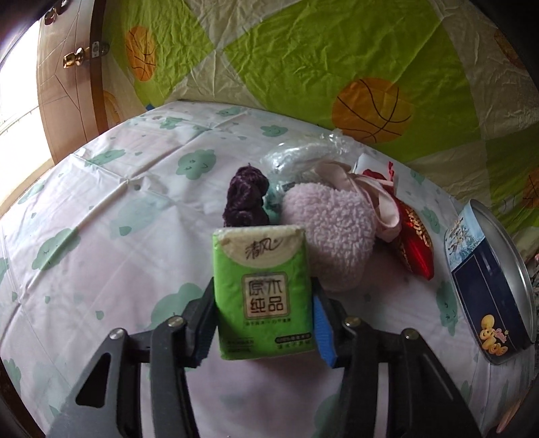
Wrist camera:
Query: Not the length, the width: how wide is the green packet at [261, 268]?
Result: 4.7 centimetres
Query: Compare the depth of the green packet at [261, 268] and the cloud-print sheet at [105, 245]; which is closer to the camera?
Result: the green packet
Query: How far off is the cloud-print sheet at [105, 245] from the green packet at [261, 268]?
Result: 13.3 centimetres
